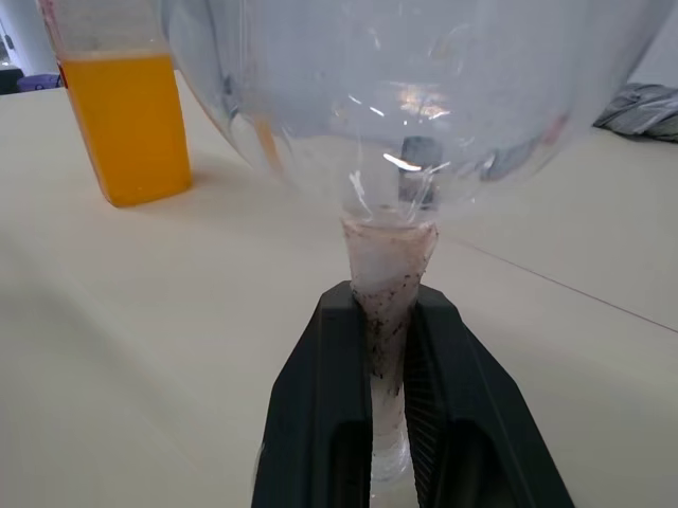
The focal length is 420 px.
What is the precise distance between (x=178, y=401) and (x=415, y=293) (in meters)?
0.107

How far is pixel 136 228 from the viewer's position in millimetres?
254

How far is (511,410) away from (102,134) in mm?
266

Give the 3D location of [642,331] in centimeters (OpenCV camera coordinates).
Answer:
(13.2, 3.3, 17.7)

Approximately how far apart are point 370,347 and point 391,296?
1.2 centimetres

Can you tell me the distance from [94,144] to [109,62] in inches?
1.88

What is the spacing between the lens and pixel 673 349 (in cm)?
16.8

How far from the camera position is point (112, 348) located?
0.548ft

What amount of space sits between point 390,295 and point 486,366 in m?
0.019

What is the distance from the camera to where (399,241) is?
69 millimetres

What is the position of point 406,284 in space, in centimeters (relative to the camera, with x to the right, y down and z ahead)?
(1.3, 0.5, 7.3)

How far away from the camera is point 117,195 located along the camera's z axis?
26.9 cm

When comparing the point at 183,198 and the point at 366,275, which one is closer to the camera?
the point at 366,275

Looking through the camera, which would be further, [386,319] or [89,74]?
[89,74]

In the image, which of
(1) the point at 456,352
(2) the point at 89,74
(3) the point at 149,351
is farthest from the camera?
(2) the point at 89,74

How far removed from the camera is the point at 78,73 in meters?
0.231

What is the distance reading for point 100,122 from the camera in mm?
245

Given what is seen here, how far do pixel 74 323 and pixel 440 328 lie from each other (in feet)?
0.555

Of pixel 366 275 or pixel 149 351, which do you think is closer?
pixel 366 275

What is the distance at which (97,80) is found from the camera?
0.237 m

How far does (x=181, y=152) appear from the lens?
0.277m

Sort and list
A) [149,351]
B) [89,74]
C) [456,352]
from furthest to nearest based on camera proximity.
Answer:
1. [89,74]
2. [149,351]
3. [456,352]

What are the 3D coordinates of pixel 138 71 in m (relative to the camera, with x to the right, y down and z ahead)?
(-0.116, -0.109, 0.247)
